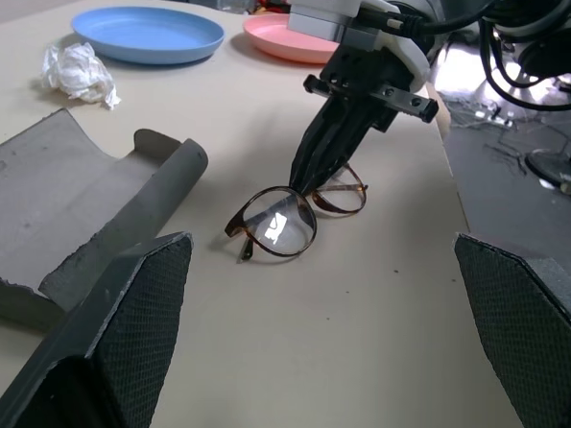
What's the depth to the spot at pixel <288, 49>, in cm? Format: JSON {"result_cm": 50.6}
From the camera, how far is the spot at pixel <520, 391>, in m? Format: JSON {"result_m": 0.073}
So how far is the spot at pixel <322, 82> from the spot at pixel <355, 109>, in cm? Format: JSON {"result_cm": 3.4}
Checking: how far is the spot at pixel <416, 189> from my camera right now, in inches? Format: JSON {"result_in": 12.2}
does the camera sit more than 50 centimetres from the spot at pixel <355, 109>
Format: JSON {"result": false}
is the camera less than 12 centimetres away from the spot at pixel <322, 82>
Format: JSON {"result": false}
